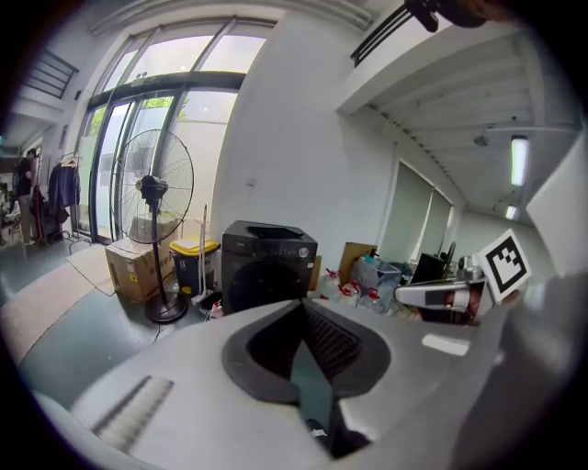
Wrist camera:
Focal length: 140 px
The spot at pixel (188, 139) or the washing machine, which one's closer?
Answer: The washing machine
